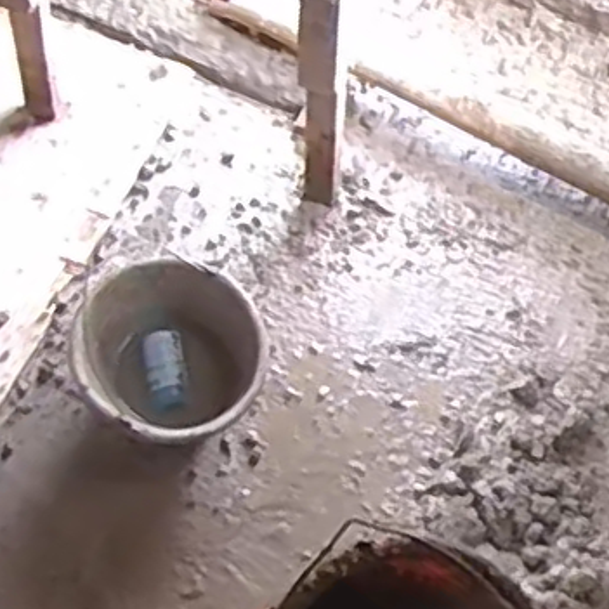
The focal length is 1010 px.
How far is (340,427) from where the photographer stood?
1492 mm

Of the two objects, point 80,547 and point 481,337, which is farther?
point 481,337

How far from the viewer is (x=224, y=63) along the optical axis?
1725 millimetres

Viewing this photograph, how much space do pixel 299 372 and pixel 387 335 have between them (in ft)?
0.492

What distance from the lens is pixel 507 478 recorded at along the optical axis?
1.425 meters

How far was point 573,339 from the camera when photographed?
156.9 centimetres

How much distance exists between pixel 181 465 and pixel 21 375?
0.878 ft

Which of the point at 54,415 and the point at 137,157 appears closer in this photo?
the point at 54,415

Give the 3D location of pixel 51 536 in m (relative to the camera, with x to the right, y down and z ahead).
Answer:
(-0.348, 0.319, 1.393)

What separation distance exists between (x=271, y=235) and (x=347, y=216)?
130 mm

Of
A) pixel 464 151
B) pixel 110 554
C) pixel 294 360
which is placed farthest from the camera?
pixel 464 151

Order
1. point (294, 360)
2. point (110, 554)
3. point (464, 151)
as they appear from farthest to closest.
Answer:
point (464, 151) → point (294, 360) → point (110, 554)

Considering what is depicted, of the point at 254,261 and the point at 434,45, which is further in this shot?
the point at 434,45

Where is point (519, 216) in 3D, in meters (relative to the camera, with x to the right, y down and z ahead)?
(0.353, -0.146, 1.669)

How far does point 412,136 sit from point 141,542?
2.614 feet

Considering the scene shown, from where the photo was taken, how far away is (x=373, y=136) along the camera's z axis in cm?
171.1

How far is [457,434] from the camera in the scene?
58.95 inches

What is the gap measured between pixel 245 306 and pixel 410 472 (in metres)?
0.354

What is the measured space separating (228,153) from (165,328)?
372 millimetres

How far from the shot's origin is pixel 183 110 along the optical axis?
5.512 feet

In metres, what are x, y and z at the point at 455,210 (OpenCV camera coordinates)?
(0.247, -0.154, 1.660)

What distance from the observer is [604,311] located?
1.586m

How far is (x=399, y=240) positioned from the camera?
5.362 feet
